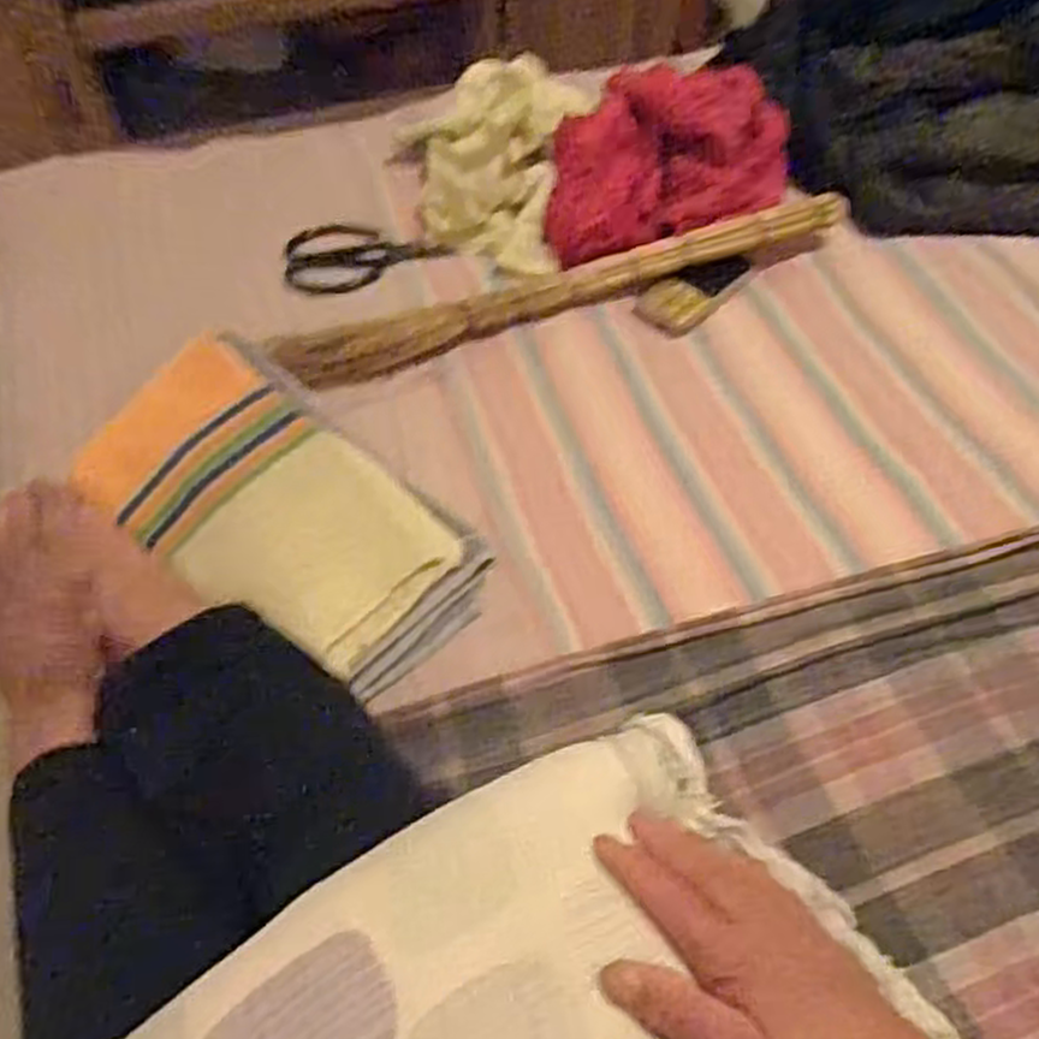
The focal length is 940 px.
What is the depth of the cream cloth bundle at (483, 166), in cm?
97.5
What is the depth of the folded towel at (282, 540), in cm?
72.7
